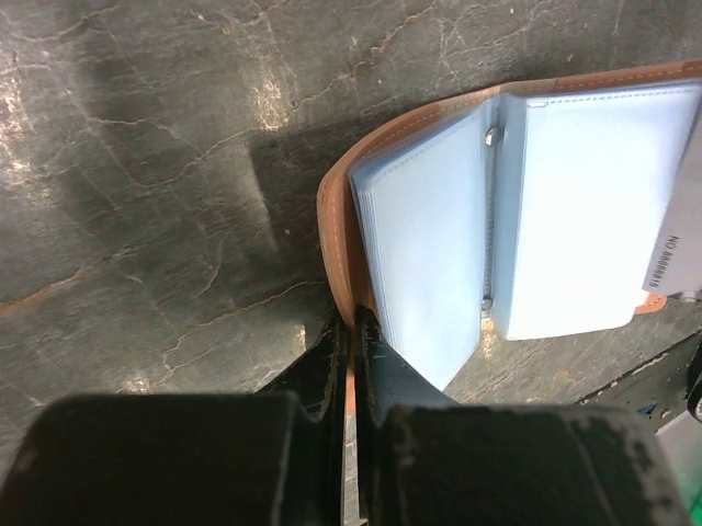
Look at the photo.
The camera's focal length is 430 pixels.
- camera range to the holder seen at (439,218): 0.130 m
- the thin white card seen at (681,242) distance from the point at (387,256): 0.114 m
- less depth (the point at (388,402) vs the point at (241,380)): the point at (388,402)
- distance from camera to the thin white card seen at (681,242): 0.152 m
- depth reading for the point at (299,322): 0.146 m
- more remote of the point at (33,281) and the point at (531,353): the point at (531,353)
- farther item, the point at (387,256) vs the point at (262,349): the point at (262,349)
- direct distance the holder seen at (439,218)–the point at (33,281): 0.108 m
